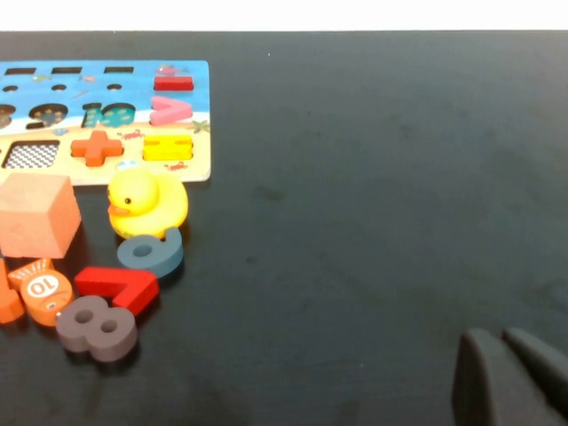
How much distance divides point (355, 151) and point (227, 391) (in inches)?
7.91

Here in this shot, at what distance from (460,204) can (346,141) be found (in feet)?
0.302

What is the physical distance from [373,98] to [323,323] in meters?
0.227

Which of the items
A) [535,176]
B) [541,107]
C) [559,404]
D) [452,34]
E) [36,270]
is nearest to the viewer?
[559,404]

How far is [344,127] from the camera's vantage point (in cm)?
39.6

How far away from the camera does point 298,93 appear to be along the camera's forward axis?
43.2 centimetres

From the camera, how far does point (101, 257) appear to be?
29.0cm

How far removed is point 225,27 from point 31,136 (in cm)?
23.1

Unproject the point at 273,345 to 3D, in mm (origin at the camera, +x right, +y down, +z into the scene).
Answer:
(-1, 60, 254)

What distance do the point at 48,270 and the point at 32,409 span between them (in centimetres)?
7.0

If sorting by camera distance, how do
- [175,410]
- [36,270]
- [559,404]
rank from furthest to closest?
[36,270] > [175,410] > [559,404]

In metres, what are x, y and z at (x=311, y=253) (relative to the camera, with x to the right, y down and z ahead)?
(0.020, 0.019, 0.299)

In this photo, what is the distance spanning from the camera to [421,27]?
0.539m

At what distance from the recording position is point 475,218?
32.7cm

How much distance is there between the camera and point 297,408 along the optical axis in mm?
233

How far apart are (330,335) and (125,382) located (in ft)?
0.317

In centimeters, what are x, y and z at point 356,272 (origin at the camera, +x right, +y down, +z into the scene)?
(4.3, 2.9, 29.1)

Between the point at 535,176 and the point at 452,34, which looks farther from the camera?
the point at 452,34

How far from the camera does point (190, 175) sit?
0.342 metres

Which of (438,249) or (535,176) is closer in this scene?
(438,249)

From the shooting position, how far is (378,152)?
37.4 centimetres

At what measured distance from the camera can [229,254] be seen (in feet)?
0.966

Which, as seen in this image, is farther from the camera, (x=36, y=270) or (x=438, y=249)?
(x=438, y=249)
